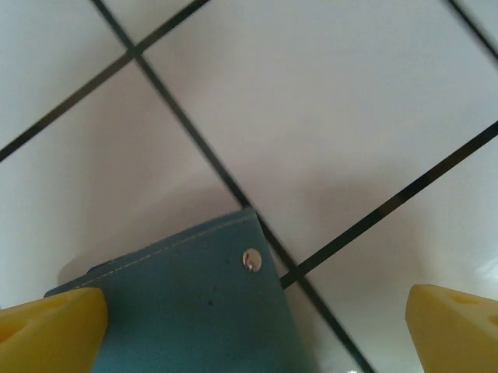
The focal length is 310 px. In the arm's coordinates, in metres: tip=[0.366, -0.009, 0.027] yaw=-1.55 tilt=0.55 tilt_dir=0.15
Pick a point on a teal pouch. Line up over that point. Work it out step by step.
Teal pouch: at (194, 303)
Spot straight below the gripper: (255, 302)
Gap right in the image ≈ -0.019 m
Gap up in the image ≈ -0.001 m
Image right, in the arm's axes = (cos(yaw), sin(yaw)) = (cos(-1.55), sin(-1.55)) = (0.021, -1.000)
Image up, in the arm's axes = (-sin(yaw), cos(yaw)) = (1.000, 0.021)
Move = gap right * image right + gap up * image up = -0.019 * (0.021, -1.000) + (-0.001) * (1.000, 0.021) = (-0.001, 0.019) m
New position = tip + move = (0.366, -0.009) + (-0.001, 0.019) = (0.365, 0.010) m
Length of the move = sqrt((-0.001)^2 + 0.019^2) = 0.019 m
Lined up before the move (within 0.02 m)? 0.019 < 0.02, so yes
